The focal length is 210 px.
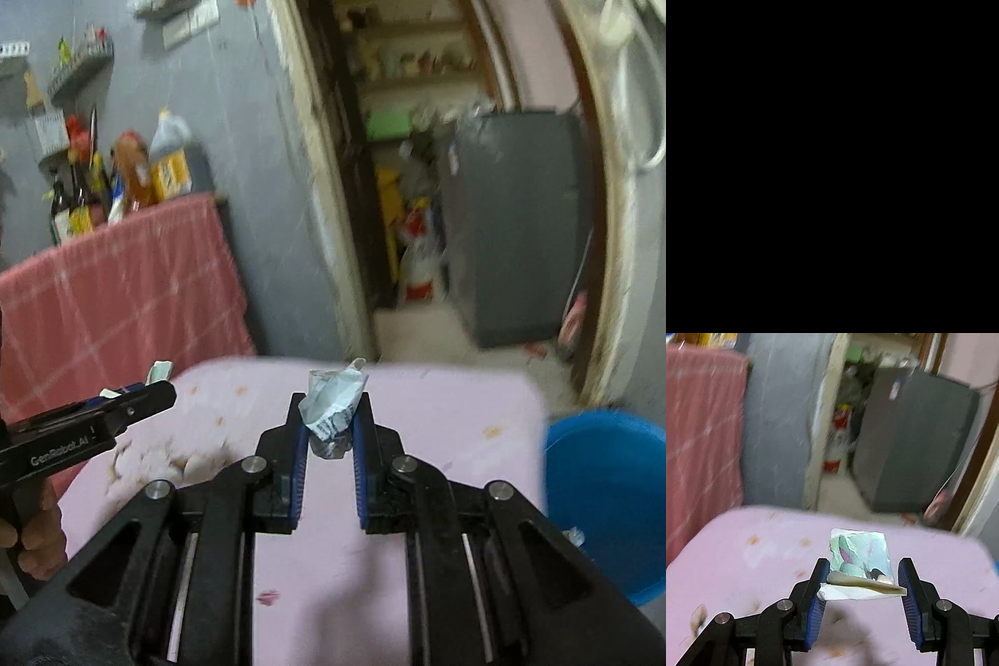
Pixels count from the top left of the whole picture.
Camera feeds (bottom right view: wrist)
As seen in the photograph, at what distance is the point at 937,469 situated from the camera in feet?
3.662

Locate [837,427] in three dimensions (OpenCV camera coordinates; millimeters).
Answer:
(28, -516, 1474)

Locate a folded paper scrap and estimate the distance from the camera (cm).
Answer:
(861, 571), 10.6 cm

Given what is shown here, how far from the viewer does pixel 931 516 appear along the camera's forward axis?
3.868 ft

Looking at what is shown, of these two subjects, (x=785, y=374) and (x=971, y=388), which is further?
(x=971, y=388)

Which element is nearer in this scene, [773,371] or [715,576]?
[715,576]

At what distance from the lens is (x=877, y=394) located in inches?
45.50

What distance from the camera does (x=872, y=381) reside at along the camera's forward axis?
1288 mm

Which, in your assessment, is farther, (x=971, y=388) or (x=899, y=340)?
(x=899, y=340)

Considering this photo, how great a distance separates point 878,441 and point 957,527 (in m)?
0.632

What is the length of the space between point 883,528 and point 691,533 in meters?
0.323

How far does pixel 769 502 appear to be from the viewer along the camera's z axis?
717mm

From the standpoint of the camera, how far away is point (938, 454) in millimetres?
1068

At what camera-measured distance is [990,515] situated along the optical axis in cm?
81.9

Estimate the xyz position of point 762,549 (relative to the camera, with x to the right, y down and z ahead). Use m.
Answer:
(-0.086, 0.059, 0.243)

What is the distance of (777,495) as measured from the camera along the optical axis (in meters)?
0.706

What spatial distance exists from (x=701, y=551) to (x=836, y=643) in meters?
0.193

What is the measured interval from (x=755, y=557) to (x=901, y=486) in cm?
105.9
